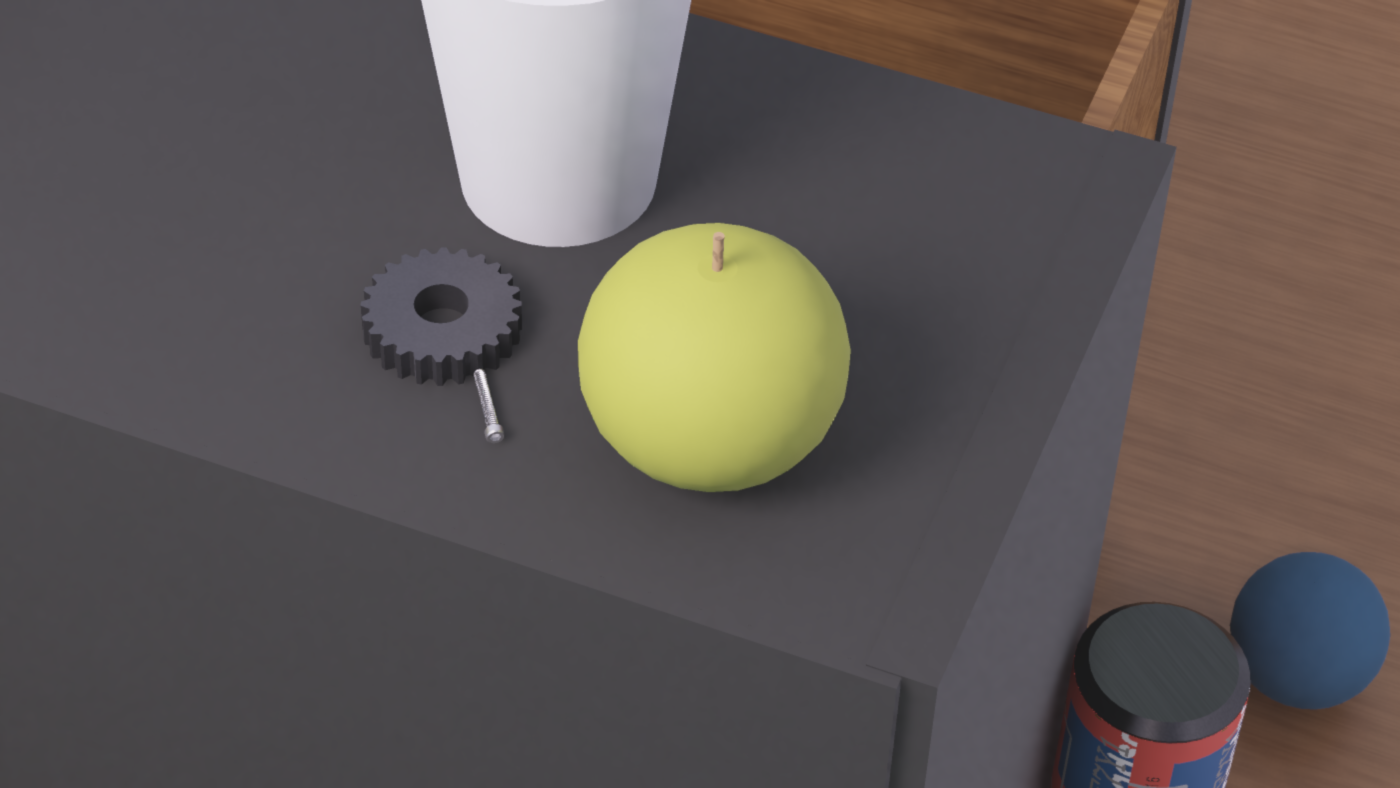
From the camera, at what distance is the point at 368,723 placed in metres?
0.785

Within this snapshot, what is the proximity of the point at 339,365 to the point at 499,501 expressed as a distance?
0.195ft

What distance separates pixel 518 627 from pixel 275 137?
0.161 m

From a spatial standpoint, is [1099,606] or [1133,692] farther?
[1099,606]

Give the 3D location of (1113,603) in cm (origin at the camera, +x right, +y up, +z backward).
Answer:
(14.9, -7.6, -111.1)

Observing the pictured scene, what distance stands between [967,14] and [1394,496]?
29.5 cm

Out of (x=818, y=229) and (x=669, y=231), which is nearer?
(x=669, y=231)

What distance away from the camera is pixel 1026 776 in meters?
0.925

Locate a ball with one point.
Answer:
(1311, 630)

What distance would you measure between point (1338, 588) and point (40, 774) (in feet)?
1.454

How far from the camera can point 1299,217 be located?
1251 mm

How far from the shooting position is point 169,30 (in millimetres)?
838

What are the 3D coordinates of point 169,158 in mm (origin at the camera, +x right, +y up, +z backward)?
(-138, 61, -803)

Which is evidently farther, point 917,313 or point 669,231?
point 917,313

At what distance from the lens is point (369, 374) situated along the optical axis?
0.753 m

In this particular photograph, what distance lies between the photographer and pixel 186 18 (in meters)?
0.841

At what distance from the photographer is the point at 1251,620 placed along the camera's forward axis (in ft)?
3.462

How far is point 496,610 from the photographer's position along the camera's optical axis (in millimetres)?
729
